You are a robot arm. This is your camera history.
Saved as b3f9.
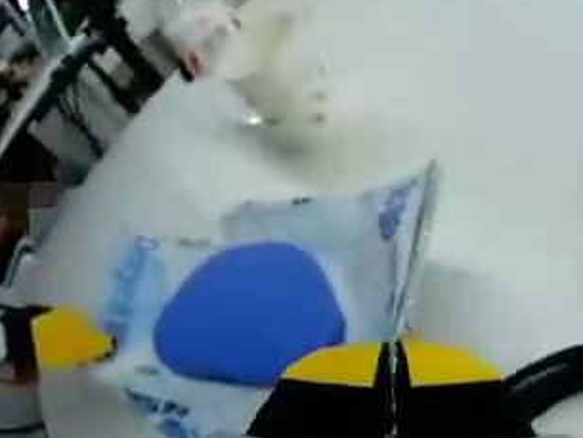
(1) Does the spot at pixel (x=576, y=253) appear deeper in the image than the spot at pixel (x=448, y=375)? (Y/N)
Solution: Y
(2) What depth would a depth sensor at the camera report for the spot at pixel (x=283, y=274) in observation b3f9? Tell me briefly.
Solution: Around 18.2 centimeters.
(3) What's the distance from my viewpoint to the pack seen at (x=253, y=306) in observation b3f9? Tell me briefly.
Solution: It's 18.4 centimeters away.
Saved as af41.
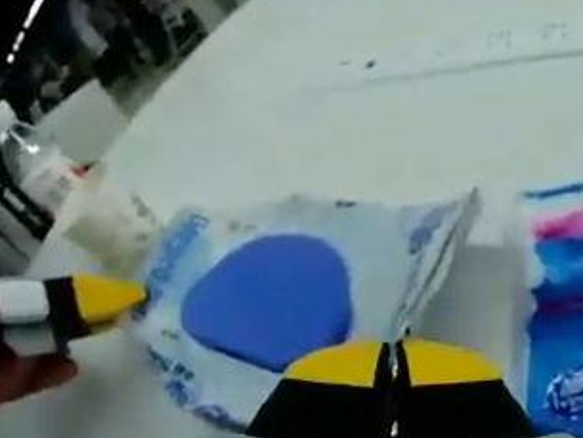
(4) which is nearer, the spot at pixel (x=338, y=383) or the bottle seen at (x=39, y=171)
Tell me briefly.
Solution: The spot at pixel (x=338, y=383), by the look of it.
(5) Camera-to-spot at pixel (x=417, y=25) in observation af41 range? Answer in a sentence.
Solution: The camera is 32.8 centimeters from the spot at pixel (x=417, y=25) in observation af41.
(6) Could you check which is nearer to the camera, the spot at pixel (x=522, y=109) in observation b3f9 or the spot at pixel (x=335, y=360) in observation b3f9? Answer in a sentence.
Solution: The spot at pixel (x=335, y=360) in observation b3f9 is in front.
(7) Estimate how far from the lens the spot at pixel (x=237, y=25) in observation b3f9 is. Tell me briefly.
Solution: About 29.7 centimeters.
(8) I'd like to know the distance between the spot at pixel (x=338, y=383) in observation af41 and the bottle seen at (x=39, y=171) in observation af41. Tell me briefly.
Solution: Best guess: 31.6 centimeters.
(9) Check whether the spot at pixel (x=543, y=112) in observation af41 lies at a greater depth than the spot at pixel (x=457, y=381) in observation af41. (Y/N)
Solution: Y
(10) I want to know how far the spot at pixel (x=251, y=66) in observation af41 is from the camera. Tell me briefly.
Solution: Roughly 49.8 centimeters.
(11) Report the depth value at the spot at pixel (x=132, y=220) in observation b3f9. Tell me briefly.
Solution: About 39.2 centimeters.
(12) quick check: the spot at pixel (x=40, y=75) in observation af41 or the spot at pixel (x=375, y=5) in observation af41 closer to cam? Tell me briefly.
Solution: The spot at pixel (x=375, y=5) in observation af41, I think.
